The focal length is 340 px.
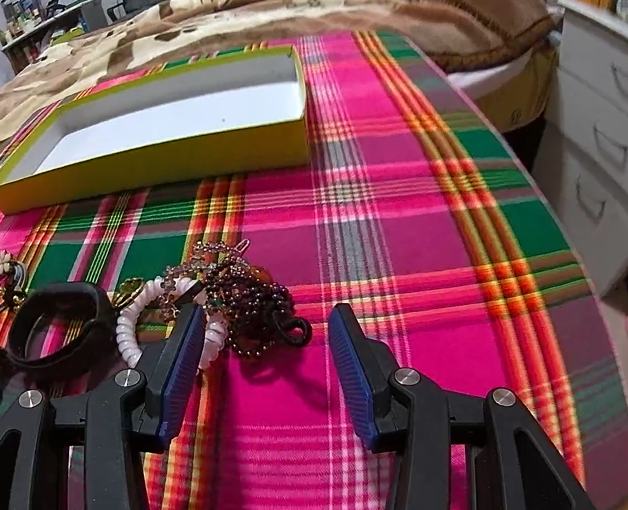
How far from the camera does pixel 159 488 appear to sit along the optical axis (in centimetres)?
9.5

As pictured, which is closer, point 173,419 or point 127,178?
point 173,419

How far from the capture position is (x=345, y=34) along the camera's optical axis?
1.222ft

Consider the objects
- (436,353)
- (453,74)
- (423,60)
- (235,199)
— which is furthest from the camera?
(453,74)

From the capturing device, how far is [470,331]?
0.424 ft

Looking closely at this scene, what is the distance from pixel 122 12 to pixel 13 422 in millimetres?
2760

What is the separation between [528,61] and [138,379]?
80.6 cm

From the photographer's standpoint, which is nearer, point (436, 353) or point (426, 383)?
point (426, 383)

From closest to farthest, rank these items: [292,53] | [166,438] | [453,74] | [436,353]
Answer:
[166,438]
[436,353]
[292,53]
[453,74]

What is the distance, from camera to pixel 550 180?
69.4 cm

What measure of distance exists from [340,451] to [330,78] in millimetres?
291

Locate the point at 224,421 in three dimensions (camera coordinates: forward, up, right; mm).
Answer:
(114, -64, -32)

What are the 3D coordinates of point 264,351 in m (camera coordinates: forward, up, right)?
(0.131, -0.039, -0.019)

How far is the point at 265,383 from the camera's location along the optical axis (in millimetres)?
123

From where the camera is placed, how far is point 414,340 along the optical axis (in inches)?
5.13

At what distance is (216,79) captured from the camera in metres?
0.283

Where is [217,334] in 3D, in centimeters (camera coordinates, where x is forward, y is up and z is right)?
(12.5, -3.1, -3.6)

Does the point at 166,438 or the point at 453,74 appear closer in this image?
the point at 166,438

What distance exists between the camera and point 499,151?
198 millimetres

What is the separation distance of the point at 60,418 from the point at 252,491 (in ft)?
0.231

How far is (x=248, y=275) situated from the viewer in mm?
132

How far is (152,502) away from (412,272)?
0.476 feet

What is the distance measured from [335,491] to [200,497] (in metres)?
0.048
